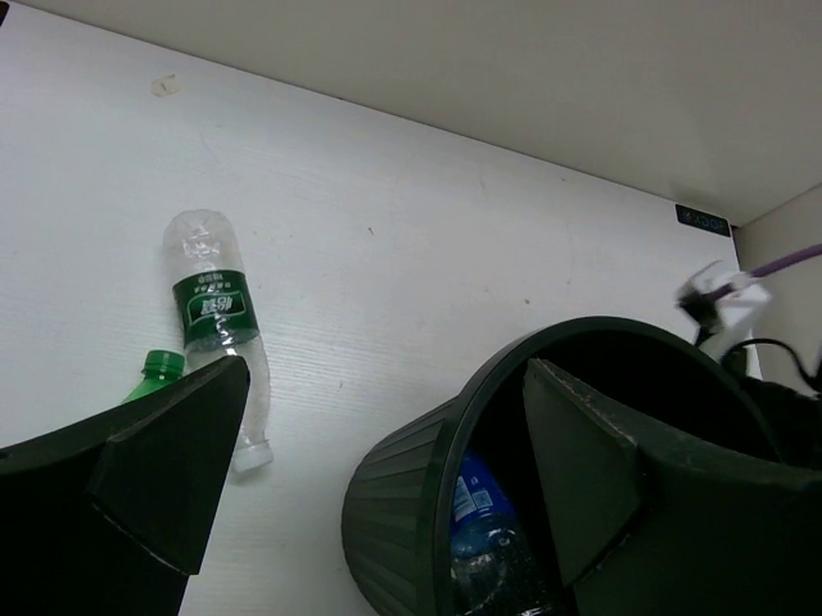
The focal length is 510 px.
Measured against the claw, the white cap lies left.
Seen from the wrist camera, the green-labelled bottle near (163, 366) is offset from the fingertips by 188 mm to the left.
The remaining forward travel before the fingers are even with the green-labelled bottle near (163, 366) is 140 mm.
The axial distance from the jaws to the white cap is 85 mm.
